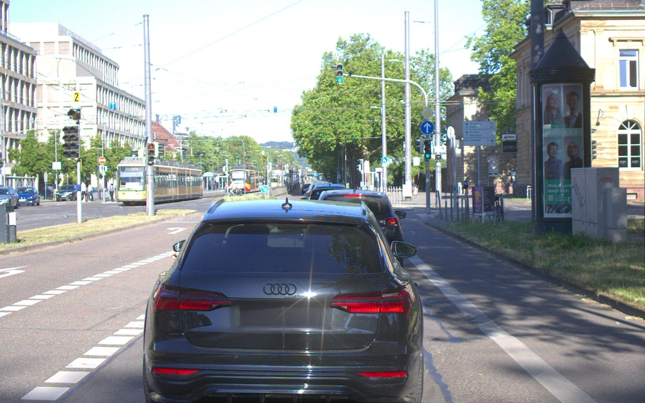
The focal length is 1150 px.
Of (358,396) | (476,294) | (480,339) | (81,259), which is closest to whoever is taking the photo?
(358,396)

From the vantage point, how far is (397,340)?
6.89 m

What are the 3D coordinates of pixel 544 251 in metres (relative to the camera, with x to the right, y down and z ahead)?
(4.52, 1.09, 23.25)

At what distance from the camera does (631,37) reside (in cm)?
6255

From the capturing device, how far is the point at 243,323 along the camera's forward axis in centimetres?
662

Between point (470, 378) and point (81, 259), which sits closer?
point (470, 378)

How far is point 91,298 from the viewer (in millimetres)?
15461

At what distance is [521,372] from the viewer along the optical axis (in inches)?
384

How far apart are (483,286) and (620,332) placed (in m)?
5.52

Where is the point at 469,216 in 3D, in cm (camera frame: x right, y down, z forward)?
(502, 64, 3880)

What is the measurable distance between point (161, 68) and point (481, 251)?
2615 cm

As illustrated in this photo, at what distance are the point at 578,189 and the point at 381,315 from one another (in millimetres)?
23178

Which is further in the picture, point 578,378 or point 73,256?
point 73,256

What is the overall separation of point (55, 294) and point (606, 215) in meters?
13.6

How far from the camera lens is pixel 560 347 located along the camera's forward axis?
11.2 meters

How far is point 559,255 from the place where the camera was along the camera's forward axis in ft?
73.8

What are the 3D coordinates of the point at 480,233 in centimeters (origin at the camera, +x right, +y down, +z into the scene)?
(436, 97, 3140)

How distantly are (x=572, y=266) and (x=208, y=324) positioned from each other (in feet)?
45.6

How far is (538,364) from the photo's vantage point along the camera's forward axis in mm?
10150

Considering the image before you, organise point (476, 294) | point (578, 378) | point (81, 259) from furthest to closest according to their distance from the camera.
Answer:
point (81, 259) > point (476, 294) > point (578, 378)

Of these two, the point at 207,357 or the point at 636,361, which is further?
the point at 636,361

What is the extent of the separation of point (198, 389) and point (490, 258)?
17.9 metres

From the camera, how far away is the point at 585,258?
68.9 feet
